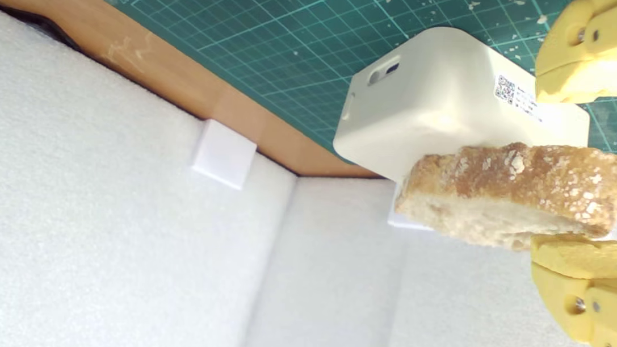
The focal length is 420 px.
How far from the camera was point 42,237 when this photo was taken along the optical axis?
419mm

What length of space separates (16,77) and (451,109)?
0.399m

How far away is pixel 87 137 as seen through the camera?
0.444 m

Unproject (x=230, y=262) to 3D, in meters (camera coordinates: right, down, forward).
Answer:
(-0.106, 0.120, 0.568)

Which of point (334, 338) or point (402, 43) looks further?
point (334, 338)

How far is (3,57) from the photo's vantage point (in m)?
0.394

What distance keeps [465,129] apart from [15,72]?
40.9cm

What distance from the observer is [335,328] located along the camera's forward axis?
0.500 metres

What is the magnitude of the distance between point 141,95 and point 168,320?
10.56 inches

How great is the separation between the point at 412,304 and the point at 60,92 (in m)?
0.422

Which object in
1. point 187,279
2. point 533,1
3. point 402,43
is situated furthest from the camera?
point 187,279

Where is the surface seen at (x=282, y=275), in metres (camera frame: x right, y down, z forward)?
(-0.036, 0.142, 0.588)

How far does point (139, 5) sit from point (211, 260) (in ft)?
1.086

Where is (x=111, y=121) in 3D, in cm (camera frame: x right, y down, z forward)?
(-21.4, -5.7, 45.9)

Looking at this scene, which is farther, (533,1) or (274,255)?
(274,255)

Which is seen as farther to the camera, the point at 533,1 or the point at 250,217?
the point at 250,217

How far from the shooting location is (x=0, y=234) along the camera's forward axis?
0.395m

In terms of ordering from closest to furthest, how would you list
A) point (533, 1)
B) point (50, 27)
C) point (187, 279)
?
point (533, 1), point (50, 27), point (187, 279)

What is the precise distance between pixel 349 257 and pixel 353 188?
0.094 meters

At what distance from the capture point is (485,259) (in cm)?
41.2

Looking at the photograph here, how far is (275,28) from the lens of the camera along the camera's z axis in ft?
0.980

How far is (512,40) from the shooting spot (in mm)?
244

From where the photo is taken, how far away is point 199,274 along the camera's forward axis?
537 mm
